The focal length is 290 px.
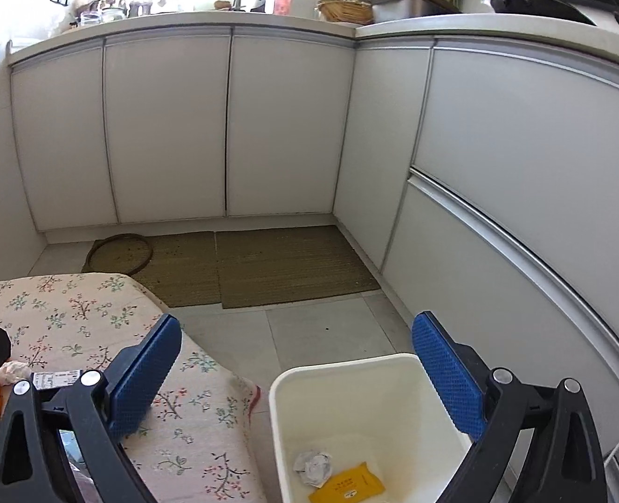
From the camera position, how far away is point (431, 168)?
1.854 ft

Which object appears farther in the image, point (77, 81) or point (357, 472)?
point (77, 81)

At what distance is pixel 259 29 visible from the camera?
2.146ft

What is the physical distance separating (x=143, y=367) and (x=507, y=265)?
50.6cm

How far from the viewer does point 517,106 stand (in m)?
0.331

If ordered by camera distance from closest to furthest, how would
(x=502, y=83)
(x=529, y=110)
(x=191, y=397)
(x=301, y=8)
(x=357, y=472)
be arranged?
(x=191, y=397) → (x=529, y=110) → (x=502, y=83) → (x=357, y=472) → (x=301, y=8)

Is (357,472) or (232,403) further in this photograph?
(357,472)

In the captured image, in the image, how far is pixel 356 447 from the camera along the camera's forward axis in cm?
45.3

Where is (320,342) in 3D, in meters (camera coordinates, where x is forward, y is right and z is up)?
(0.699, 0.030, -0.230)

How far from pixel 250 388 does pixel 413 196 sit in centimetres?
53.2

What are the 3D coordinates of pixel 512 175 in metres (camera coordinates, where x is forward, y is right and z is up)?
(0.374, 0.336, 0.118)

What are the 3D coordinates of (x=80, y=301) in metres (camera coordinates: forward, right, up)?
(0.344, -0.361, -0.085)

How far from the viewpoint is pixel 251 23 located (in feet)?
2.050

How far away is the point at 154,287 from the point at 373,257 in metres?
0.658

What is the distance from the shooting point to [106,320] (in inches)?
13.30

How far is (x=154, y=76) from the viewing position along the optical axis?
63.5 centimetres

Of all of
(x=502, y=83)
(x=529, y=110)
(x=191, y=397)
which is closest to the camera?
(x=191, y=397)

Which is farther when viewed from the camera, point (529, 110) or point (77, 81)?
point (77, 81)

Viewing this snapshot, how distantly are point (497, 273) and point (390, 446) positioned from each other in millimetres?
354

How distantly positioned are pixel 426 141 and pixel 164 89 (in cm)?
73.5

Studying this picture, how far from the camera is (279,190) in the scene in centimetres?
99.2

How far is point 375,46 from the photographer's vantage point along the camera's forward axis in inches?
26.21

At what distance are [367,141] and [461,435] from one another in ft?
2.539
